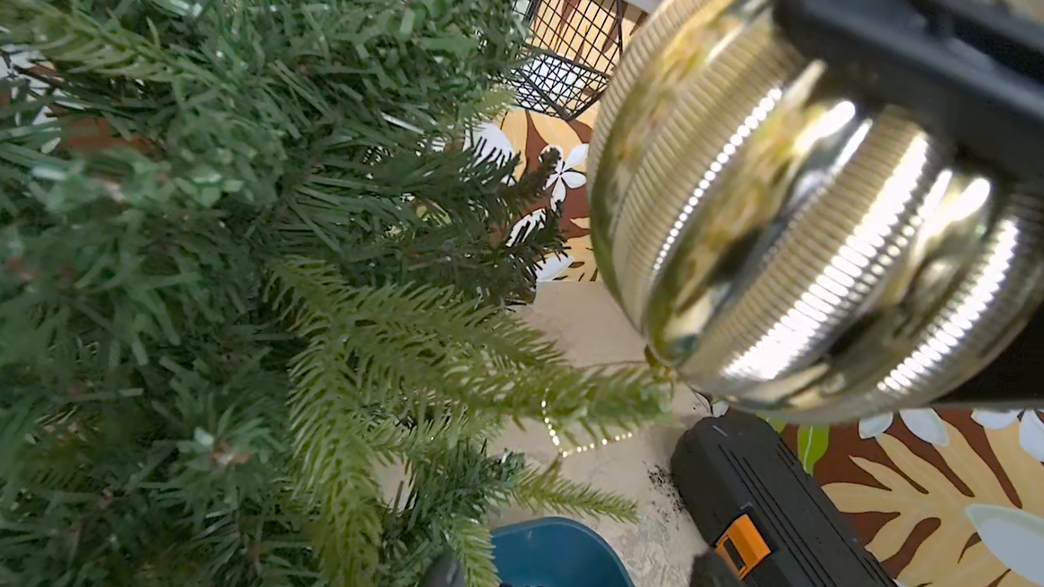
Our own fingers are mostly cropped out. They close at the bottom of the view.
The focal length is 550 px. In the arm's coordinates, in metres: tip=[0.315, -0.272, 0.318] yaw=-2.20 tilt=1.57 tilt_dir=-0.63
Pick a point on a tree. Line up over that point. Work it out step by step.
Tree: pixel (36, 446)
Spot straight below the gripper: (578, 584)
Error right in the image ≈ -0.114 m
Error up in the image ≈ 0.036 m
Image right, in the arm's axes = (cos(yaw), sin(yaw)) = (cos(-2.20), sin(-2.20)) = (-0.589, -0.808)
Image up, in the arm's axes = (-sin(yaw), cos(yaw)) = (0.808, -0.589)
Move = error right × image right + error up × image up = -0.114 × (-0.589, -0.808) + 0.036 × (0.808, -0.589) = (0.096, 0.071) m
New position = tip + move = (0.315, -0.272) + (0.096, 0.071) = (0.411, -0.201) m
Distance to move = √(0.096² + 0.071²) = 0.119 m
Lined up before moving (within 0.02 m)? 0.119 ≥ 0.02, so no
